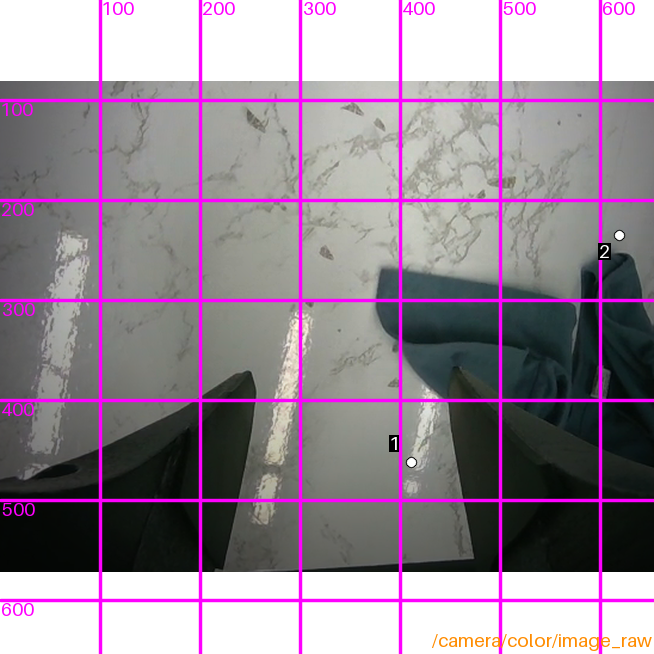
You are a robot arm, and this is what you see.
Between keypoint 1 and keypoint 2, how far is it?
approx. 26.6 cm

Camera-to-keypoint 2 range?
approx. 38.7 cm

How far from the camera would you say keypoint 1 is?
approx. 34.6 cm

